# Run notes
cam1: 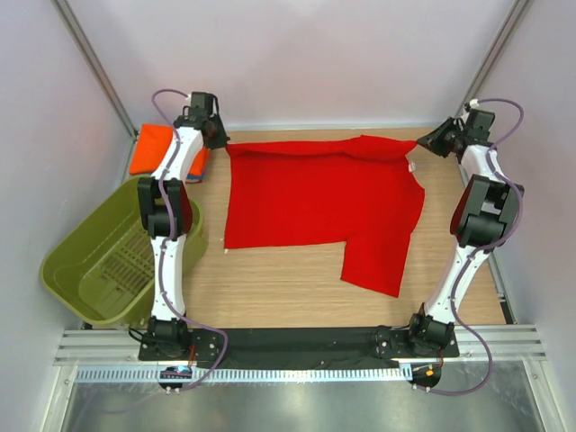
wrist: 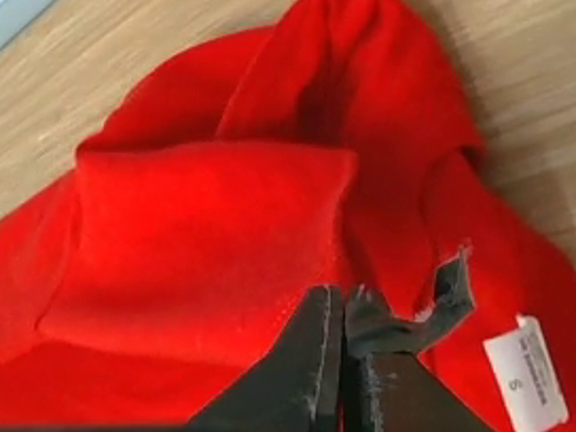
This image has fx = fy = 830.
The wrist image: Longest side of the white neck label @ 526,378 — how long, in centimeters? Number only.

2.6

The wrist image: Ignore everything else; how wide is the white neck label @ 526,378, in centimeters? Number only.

1.5

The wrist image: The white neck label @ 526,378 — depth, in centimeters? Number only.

20.1

